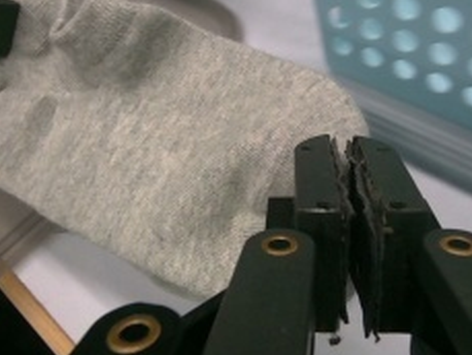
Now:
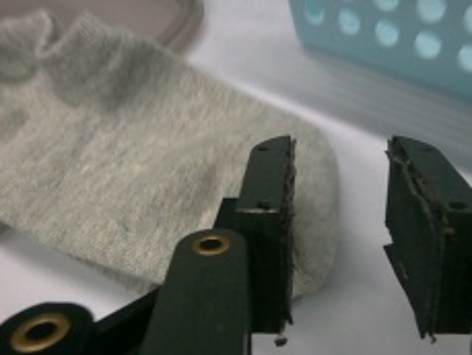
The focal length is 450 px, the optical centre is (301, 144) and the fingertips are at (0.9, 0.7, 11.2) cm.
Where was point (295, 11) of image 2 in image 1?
[324, 37]
